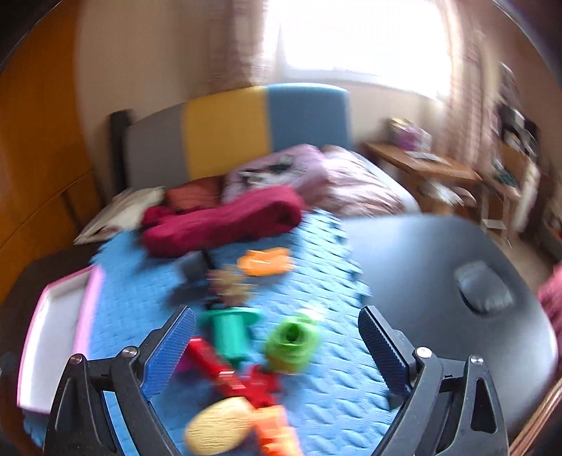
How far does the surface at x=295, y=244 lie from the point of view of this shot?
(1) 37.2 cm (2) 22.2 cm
1
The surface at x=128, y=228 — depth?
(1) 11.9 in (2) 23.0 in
2
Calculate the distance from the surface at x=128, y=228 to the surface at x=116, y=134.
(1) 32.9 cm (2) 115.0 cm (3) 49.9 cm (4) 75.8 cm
4
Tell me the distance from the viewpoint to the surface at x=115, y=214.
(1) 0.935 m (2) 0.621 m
2
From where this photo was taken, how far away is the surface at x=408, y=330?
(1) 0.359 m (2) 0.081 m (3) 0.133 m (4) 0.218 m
4
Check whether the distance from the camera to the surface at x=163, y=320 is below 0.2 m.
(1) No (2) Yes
1
